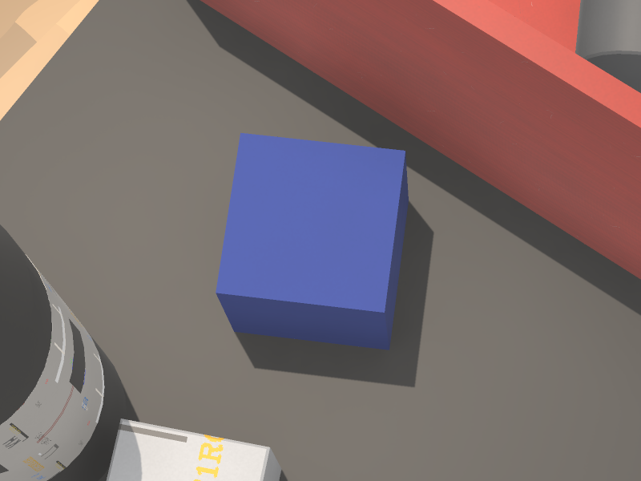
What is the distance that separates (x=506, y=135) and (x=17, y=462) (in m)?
0.168

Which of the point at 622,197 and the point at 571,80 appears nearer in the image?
the point at 571,80

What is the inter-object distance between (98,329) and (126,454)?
64mm

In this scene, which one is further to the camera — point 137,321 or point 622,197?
point 137,321

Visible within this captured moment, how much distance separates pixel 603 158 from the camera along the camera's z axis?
0.508 meters

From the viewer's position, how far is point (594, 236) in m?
0.575

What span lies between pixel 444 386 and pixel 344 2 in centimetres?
12.6

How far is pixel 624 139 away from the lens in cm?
48.5

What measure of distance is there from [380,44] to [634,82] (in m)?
0.088

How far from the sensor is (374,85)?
580mm

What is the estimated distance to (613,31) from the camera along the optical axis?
1.838 ft

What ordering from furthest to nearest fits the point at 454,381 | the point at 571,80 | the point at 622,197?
the point at 454,381 → the point at 622,197 → the point at 571,80

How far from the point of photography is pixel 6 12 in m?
0.624

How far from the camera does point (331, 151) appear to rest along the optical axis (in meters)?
0.550

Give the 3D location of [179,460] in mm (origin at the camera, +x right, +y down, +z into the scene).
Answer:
(-40, 63, 536)

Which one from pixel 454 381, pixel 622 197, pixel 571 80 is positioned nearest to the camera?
pixel 571 80

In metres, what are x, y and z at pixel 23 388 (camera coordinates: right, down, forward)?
(-0.073, 0.036, 0.460)

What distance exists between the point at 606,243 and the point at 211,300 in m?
0.125

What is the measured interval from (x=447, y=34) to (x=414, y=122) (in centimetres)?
9.0

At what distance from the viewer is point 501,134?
544 millimetres

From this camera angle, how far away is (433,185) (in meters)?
0.596

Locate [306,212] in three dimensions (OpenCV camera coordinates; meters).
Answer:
(-0.004, -0.008, 0.545)
